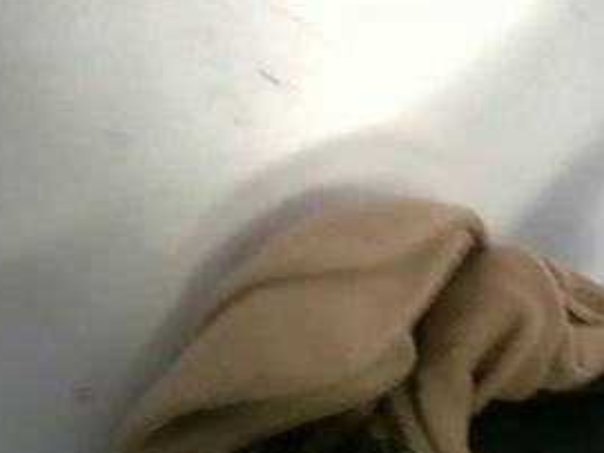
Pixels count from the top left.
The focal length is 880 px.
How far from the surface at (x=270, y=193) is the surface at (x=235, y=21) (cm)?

2.8 centimetres.

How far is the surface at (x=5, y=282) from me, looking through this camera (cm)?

11.4 centimetres.

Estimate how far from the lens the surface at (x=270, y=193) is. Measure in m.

0.147 metres.

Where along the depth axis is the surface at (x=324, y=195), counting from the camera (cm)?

15.7 centimetres.

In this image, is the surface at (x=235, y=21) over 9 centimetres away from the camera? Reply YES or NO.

YES.

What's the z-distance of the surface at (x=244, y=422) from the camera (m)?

0.130 metres.

